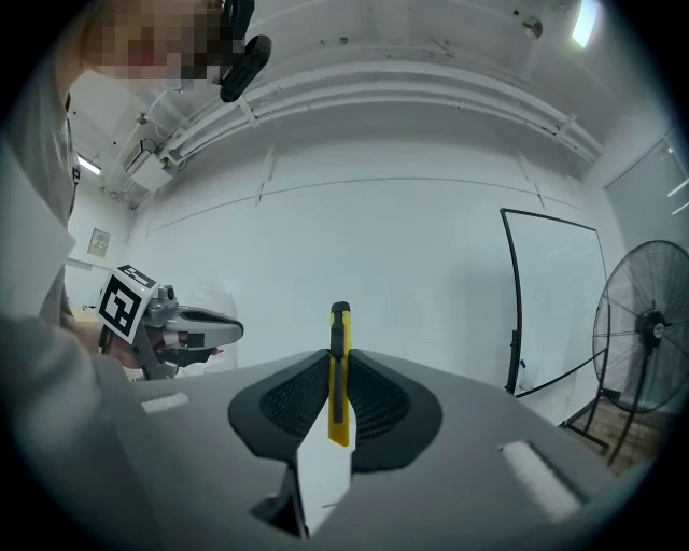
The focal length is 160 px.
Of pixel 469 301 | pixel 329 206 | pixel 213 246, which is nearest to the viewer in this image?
pixel 469 301

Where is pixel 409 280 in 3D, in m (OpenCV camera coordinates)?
(0.376, 0.044, 0.874)

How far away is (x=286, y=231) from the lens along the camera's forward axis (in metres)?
1.079

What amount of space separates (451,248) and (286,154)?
157.6 centimetres

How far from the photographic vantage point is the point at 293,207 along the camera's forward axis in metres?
1.114

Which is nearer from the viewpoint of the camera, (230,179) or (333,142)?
(333,142)

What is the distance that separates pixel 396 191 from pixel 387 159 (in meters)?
0.321

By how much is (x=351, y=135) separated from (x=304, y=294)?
142.7 centimetres

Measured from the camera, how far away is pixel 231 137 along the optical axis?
1.667m

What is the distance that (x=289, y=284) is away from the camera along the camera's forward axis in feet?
3.265

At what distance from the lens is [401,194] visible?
3.243 ft

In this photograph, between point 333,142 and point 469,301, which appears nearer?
point 469,301

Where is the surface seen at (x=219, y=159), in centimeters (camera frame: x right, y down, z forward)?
(-159.8, -146.0, 154.7)

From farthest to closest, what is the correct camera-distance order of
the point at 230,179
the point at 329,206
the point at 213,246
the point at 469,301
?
the point at 230,179, the point at 213,246, the point at 329,206, the point at 469,301

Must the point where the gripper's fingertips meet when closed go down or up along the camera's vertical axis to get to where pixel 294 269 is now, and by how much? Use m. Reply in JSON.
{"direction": "up", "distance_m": 0.071}

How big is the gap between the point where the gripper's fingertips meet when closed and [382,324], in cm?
81.5

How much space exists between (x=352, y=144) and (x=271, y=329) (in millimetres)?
1561

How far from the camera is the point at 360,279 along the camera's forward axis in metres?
0.925

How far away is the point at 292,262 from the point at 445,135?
170.6 centimetres

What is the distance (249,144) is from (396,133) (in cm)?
164.6

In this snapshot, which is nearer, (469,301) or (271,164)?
(469,301)

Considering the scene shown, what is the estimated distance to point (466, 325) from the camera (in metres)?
0.763

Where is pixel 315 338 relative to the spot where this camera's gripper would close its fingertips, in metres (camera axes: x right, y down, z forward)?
(-0.148, 0.331, 0.794)

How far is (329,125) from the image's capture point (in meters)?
1.295

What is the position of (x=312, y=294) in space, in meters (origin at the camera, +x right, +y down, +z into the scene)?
(-0.179, 0.131, 0.955)

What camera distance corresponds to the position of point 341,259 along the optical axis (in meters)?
0.967

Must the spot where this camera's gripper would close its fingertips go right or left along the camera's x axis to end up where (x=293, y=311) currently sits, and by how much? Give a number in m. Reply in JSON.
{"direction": "left", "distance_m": 0.294}
